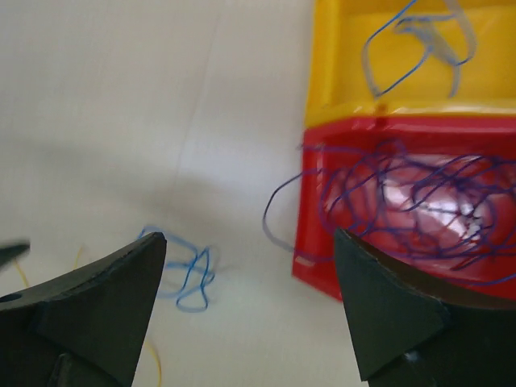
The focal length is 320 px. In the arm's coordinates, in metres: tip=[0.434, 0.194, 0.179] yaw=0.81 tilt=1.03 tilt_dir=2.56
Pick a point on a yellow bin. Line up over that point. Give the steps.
Yellow bin: pixel (339, 94)
Where the gripper would land: (292, 236)
Offset right in the image ~ 0.040 m
Offset up in the image ~ 0.117 m
Image right, in the arm's axes = (cos(yaw), sin(yaw)) = (cos(0.81), sin(0.81)) = (0.689, 0.724)
Image up, in the arm's axes = (-sin(yaw), cos(yaw)) = (-0.724, 0.689)
Move = offset right * image right + offset up * image up = 0.040 * (0.689, 0.724) + 0.117 * (-0.724, 0.689) = (-0.057, 0.110) m
Goal = tip + move = (0.434, 0.194) + (-0.057, 0.110) = (0.377, 0.304) m
Distance to move = sqrt((-0.057)**2 + 0.110**2) = 0.124 m
Lined up before moving (within 0.02 m)? 0.124 >= 0.02, so no
